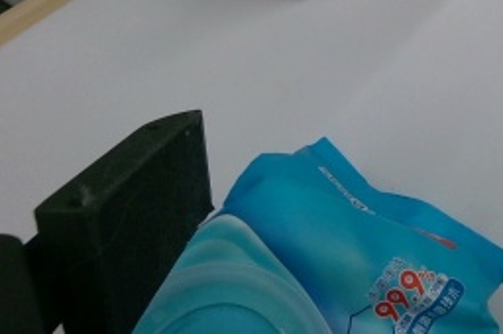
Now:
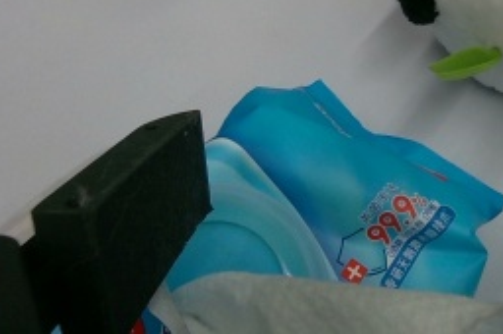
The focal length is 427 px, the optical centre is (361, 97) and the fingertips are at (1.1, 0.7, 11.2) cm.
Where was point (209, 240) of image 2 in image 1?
[214, 322]
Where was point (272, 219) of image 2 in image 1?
[279, 300]
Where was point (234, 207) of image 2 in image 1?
[240, 287]
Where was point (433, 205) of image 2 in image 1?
[441, 279]
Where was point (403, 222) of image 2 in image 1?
[411, 299]
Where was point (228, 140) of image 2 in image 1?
[233, 216]
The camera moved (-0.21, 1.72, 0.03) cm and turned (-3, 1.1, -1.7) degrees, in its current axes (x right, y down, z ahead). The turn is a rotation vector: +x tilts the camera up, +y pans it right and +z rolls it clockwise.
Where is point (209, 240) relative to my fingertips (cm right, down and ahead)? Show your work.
In image 1: (214, 322)
Lens distortion: small
With the camera's turn undone = (214, 322) rotated by (3, -1.1, 1.7) degrees = (202, 291)
Disparity in y = 291 - 240 = 51 px
Pixels from centre = 291 - 97 = 194 px
Depth = (focal length × move down - pixels from centre × move ahead) / disparity = (427 × 1.72 - 194 × 0.03) / 51 = (734.44 - 5.82) / 51 = 728.62 / 51 = 14.3 cm
Right of the camera = (x - centre x) × depth / focal length = (209 - 361) × 14.3 / 427 = -5.1 cm
Down from the camera = (y - centre y) × depth / focal length = (240 - 97) × 14.3 / 427 = 4.8 cm
Offset = (right, down, depth) - fingertips = (-5.1, 4.8, 14.3) - (1.1, 0.7, 11.2) = (-6.2, 4.1, 3.1) cm
If I closed now, would that point be between the fingertips? no
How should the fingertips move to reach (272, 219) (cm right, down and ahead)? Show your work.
In image 1: (279, 300)
Lens distortion: small
With the camera's turn undone = (279, 300) rotated by (3, -1.1, 1.7) degrees = (267, 271)
Disparity in y = 271 - 219 = 52 px
Pixels from centre = 271 - 97 = 174 px
Depth = (focal length × move down - pixels from centre × move ahead) / disparity = (427 × 1.72 - 174 × 0.03) / 52 = (734.44 - 5.22) / 52 = 729.22 / 52 = 14.0 cm
Right of the camera = (x - centre x) × depth / focal length = (272 - 361) × 14.0 / 427 = -2.9 cm
Down from the camera = (y - centre y) × depth / focal length = (219 - 97) × 14.0 / 427 = 4.0 cm
Offset = (right, down, depth) - fingertips = (-2.9, 4.0, 14.0) - (1.1, 0.7, 11.2) = (-4.0, 3.3, 2.8) cm
If I closed now, would that point be between the fingertips? no
